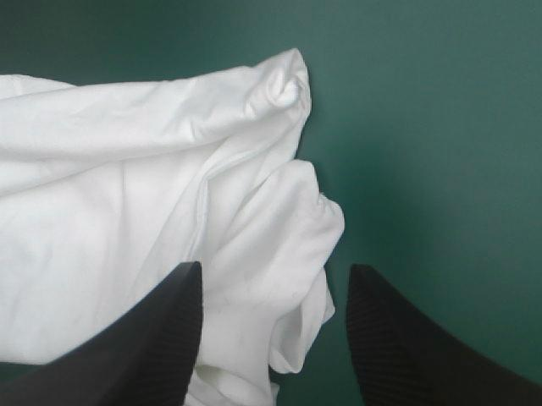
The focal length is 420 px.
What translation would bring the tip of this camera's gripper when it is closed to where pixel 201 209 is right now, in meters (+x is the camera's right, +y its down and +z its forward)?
(-0.035, -0.019, 0.081)

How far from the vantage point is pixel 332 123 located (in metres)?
0.219

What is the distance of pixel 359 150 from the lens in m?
0.217

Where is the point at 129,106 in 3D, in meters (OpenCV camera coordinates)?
(-0.072, -0.039, 0.214)

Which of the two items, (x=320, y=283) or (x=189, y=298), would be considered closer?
(x=189, y=298)

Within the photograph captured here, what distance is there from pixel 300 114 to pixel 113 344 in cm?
15.6

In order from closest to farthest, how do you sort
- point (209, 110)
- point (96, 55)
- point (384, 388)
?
point (384, 388)
point (209, 110)
point (96, 55)

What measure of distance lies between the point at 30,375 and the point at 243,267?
144 mm

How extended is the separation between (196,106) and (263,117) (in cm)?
3.5

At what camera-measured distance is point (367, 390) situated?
0.331 feet

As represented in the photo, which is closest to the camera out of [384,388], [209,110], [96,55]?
[384,388]

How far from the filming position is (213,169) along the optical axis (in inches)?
7.97

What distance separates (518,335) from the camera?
204 millimetres

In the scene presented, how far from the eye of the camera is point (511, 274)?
0.668 ft

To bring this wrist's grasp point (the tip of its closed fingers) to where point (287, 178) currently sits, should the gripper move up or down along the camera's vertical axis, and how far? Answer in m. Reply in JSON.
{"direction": "up", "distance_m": 0.034}

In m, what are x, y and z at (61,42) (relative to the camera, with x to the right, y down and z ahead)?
(-0.124, -0.084, 0.251)

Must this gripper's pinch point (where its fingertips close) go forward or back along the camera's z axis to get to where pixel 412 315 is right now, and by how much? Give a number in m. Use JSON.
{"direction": "back", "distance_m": 0.032}

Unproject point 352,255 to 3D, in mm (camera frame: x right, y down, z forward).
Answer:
(44, 38, 221)

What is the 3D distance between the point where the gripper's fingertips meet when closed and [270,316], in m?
0.092

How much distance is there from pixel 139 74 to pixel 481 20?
18.1cm

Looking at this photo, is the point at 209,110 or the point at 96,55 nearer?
the point at 209,110

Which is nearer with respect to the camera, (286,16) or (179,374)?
(179,374)

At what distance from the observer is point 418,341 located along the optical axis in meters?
0.080

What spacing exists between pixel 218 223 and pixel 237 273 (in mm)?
27

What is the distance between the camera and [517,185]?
0.201 m

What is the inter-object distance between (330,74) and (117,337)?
17.4 centimetres

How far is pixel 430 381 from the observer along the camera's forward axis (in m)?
0.066
